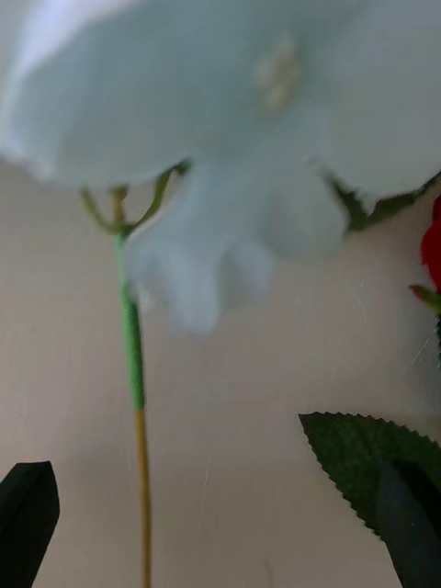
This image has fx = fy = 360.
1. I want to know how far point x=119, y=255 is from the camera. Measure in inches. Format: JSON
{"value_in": 4.6}
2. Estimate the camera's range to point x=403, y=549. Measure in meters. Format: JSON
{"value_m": 0.088}
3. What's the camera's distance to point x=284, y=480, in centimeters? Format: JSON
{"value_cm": 12.0}
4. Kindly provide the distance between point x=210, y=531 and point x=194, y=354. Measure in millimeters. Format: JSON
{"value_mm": 60}
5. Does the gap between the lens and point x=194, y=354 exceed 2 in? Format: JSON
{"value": true}
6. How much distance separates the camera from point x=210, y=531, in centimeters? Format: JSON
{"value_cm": 11.9}
